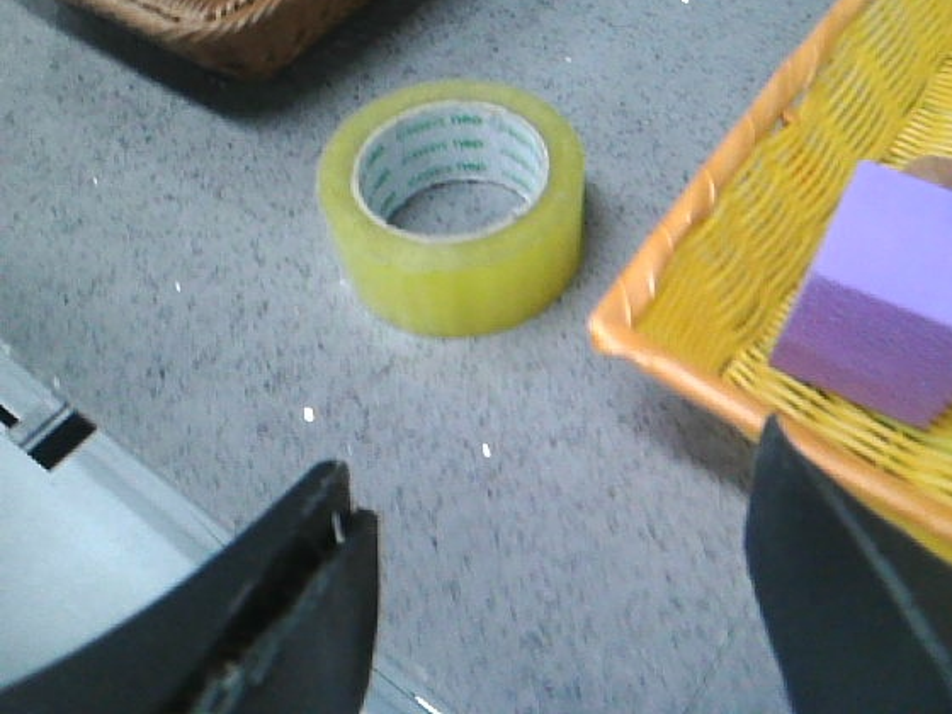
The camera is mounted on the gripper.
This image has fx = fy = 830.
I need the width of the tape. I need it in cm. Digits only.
10.4
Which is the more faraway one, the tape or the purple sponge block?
tape
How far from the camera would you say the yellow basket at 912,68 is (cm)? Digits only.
40.9
